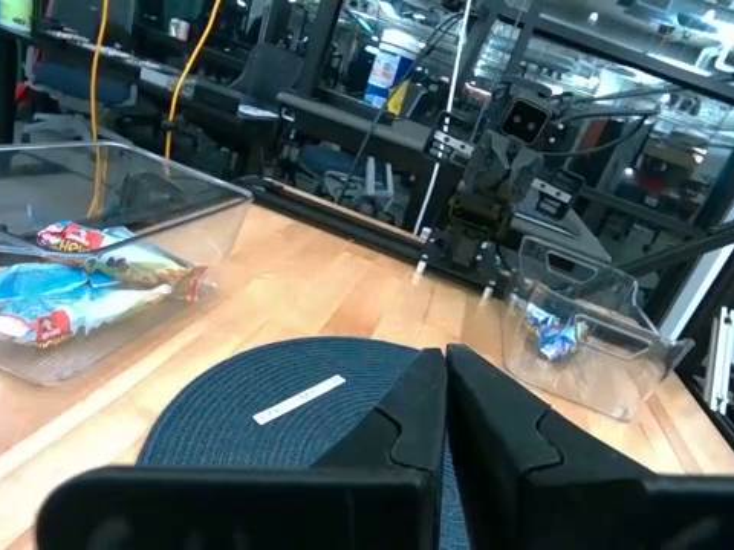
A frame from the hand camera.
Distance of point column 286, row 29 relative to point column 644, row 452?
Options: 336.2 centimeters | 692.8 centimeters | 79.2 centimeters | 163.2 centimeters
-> 336.2 centimeters
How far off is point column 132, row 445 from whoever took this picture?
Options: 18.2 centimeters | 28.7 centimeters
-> 28.7 centimeters
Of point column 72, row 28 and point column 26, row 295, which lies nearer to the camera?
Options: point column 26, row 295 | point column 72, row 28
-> point column 26, row 295
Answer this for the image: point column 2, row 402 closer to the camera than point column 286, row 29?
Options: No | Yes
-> Yes
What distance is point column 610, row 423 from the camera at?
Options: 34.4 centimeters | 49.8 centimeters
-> 49.8 centimeters
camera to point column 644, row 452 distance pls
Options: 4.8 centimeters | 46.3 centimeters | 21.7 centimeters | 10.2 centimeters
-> 46.3 centimeters
